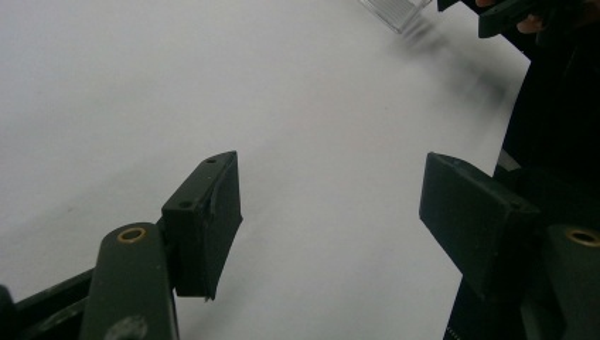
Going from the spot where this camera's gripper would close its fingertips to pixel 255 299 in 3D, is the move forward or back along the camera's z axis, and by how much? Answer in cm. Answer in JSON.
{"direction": "forward", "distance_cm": 3.6}

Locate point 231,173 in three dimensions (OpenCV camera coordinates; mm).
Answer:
(-22, 1, 97)

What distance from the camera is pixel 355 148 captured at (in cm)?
22.7

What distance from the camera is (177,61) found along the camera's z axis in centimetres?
19.8

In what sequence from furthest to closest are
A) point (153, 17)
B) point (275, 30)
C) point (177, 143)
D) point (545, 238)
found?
point (275, 30), point (153, 17), point (177, 143), point (545, 238)

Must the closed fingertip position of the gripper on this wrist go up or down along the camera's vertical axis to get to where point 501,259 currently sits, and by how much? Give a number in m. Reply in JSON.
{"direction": "down", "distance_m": 0.019}

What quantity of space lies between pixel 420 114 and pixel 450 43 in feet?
0.564

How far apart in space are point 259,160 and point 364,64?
0.160 meters

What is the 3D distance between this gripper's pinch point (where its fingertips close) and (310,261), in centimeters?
7.5

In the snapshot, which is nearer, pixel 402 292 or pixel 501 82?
pixel 402 292

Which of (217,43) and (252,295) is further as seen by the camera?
(217,43)

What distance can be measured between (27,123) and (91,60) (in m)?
0.052

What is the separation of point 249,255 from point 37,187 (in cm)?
9.9

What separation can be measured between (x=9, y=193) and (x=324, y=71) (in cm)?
21.2

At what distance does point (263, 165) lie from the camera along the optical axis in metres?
0.187

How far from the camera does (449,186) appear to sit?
0.299 ft

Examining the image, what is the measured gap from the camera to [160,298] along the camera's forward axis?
0.052 metres

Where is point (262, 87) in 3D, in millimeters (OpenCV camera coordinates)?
(-27, -59, 218)

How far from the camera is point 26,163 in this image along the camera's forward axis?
0.445ft

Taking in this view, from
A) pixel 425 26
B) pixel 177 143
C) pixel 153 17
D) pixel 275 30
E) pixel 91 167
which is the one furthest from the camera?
pixel 425 26

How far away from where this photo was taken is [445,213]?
3.66 inches

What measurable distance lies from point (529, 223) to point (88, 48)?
221 millimetres

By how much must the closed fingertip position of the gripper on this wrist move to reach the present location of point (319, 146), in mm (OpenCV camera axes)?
(3, -18, 101)

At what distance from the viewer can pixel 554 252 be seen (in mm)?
61

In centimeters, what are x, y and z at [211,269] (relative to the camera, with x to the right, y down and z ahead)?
(-2.2, 2.5, 7.7)

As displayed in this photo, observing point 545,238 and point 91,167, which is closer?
point 545,238

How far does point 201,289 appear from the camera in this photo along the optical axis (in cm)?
7.5
